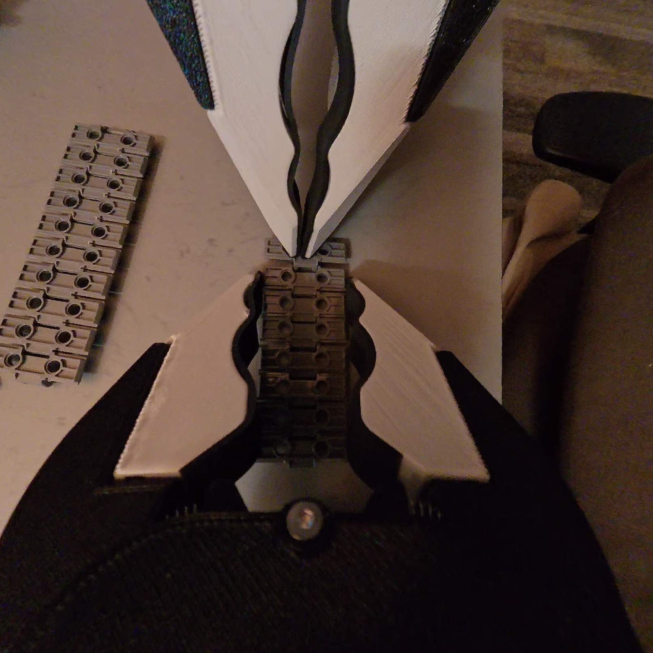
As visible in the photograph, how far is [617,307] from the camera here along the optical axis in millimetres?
148

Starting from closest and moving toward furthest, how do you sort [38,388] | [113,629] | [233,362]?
[113,629]
[233,362]
[38,388]

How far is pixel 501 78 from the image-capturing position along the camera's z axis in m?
0.189

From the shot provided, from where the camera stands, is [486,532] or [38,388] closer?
[486,532]

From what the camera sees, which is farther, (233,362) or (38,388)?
(38,388)

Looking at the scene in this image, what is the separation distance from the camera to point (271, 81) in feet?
0.275

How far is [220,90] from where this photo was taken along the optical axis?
84 millimetres

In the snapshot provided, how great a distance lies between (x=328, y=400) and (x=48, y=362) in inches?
4.55

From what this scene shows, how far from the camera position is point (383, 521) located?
0.054 m

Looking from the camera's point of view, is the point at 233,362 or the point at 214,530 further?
the point at 233,362

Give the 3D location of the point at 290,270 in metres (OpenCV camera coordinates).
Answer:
(-0.017, -0.026, 0.147)

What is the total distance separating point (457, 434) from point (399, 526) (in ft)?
0.089

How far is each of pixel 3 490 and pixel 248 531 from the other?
139mm

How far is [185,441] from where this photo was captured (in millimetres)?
68

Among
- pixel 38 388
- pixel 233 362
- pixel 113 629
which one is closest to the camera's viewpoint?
pixel 113 629

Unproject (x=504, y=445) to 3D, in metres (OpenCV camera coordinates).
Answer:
(0.037, 0.025, 0.071)

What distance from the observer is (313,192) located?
11.8cm

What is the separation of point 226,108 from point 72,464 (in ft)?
0.310

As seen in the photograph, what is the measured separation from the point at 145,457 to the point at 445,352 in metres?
0.080

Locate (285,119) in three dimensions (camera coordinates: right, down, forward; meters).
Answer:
(-0.012, -0.062, 0.093)

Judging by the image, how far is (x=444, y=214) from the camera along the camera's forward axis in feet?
0.554

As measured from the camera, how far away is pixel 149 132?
0.158 metres

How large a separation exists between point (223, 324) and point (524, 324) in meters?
0.183
